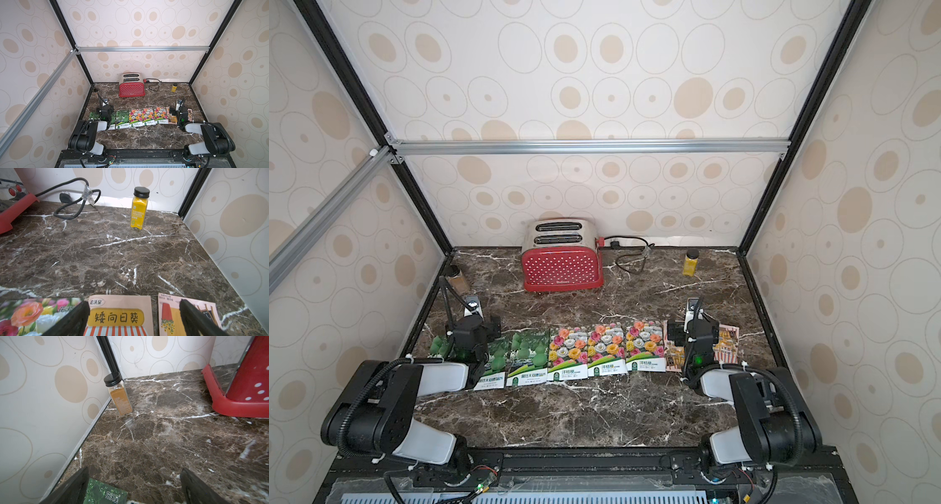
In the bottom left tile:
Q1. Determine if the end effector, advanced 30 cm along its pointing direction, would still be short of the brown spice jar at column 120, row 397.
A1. no

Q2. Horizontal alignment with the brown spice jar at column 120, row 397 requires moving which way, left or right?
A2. Left, I think.

